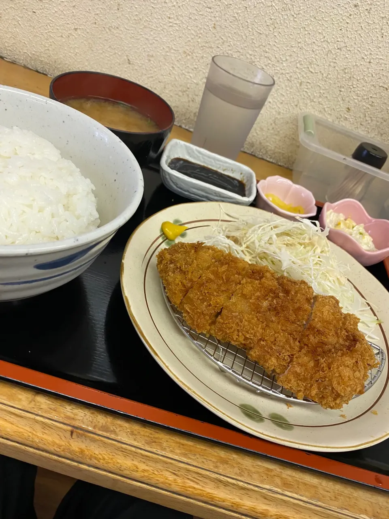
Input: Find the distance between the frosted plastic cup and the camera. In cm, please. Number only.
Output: 54.0
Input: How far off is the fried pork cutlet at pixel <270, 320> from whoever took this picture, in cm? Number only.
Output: 36.4
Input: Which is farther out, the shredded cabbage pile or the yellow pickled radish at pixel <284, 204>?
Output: yellow pickled radish
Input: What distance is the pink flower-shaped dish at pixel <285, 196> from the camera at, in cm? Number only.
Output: 54.7
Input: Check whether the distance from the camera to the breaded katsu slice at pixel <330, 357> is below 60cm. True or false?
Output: true
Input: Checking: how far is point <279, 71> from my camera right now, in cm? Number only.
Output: 58.4
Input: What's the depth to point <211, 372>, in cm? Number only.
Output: 35.3
